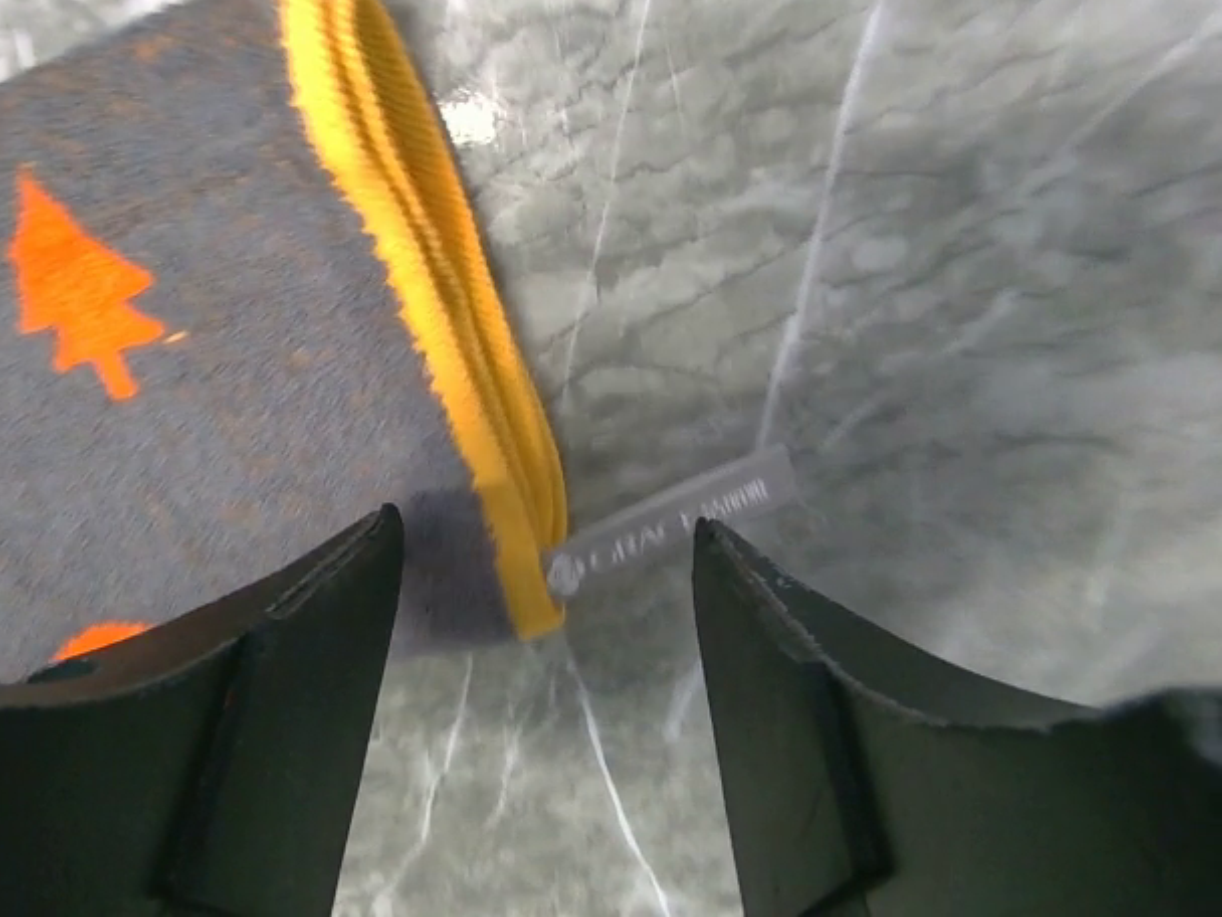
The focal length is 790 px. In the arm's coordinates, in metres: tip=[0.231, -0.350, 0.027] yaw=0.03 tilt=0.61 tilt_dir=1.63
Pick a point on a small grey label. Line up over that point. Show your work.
Small grey label: at (750, 485)
Going straight down, the gripper lands at: (546, 525)
Error right in the picture ~ 0.041 m
Error up in the picture ~ 0.005 m
Picture right, in the arm's axes = (cos(yaw), sin(yaw)) = (cos(0.03), sin(0.03)) = (1.000, 0.030)
Picture up, in the arm's axes = (-sin(yaw), cos(yaw)) = (-0.030, 1.000)
Move = error right * picture right + error up * picture up = 0.041 * (1.000, 0.030) + 0.005 * (-0.030, 1.000) = (0.041, 0.006) m
New position = tip + move = (0.231, -0.350) + (0.041, 0.006) = (0.272, -0.344) m
Distance to move = sqrt(0.041**2 + 0.006**2) = 0.041 m
Lined up to begin with (within 0.02 m)? 0.041 >= 0.02, so no
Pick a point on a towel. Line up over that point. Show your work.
Towel: at (224, 334)
Going straight down, the gripper lands at: (546, 525)
Error right in the picture ~ -0.063 m
Error up in the picture ~ 0.036 m
Picture right, in the arm's axes = (cos(yaw), sin(yaw)) = (cos(0.03), sin(0.03)) = (1.000, 0.030)
Picture up, in the arm's axes = (-sin(yaw), cos(yaw)) = (-0.030, 1.000)
Move = error right * picture right + error up * picture up = -0.063 * (1.000, 0.030) + 0.036 * (-0.030, 1.000) = (-0.064, 0.034) m
New position = tip + move = (0.231, -0.350) + (-0.064, 0.034) = (0.167, -0.316) m
Distance to move = sqrt((-0.064)**2 + 0.034**2) = 0.072 m
Lined up to begin with (within 0.02 m)? 0.072 >= 0.02, so no
